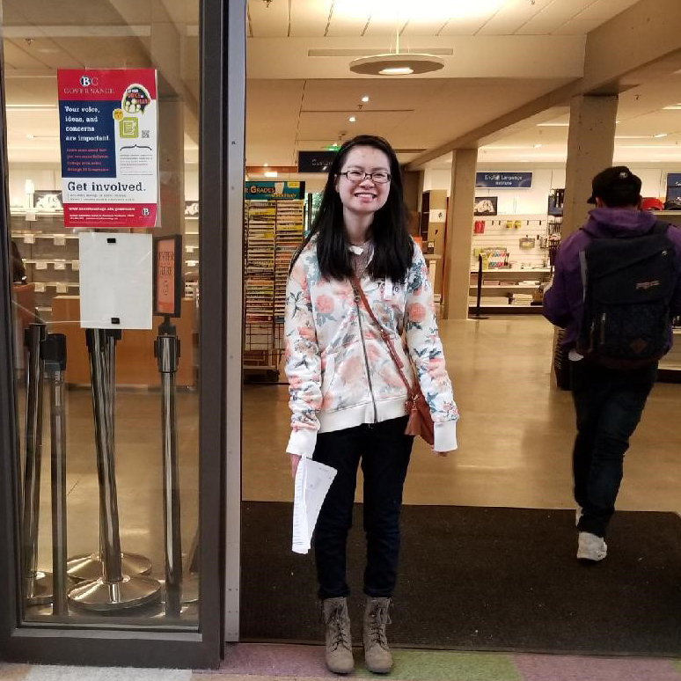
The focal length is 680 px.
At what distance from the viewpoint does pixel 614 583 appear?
2.71 meters

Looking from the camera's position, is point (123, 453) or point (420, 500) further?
point (420, 500)

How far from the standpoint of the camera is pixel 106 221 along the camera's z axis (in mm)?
1985

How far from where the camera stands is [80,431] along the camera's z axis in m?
2.24

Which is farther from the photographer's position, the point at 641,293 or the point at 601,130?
the point at 601,130

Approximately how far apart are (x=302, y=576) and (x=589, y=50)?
5.40m

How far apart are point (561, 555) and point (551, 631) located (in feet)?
2.07

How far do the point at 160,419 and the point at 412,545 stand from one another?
4.52 ft

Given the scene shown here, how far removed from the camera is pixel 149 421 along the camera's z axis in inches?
86.9

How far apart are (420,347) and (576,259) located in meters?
1.04

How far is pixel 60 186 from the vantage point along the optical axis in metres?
1.99

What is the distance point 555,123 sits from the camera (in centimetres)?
950

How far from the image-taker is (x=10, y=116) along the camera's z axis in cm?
195

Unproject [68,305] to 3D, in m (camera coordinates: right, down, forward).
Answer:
(-0.84, -0.11, 2.08)

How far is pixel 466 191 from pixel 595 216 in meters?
9.13

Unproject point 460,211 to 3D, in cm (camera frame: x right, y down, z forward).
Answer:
(206, -221, 1160)

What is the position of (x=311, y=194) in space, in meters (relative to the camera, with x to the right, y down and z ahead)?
(-0.31, -1.53, 7.08)

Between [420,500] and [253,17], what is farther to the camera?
[253,17]

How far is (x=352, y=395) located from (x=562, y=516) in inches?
75.7

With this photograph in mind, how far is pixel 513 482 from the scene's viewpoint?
3.85 m

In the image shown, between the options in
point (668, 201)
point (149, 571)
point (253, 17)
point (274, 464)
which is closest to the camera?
point (149, 571)

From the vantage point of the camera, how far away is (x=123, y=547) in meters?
2.29

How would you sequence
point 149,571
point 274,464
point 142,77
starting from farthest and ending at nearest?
point 274,464 > point 149,571 > point 142,77
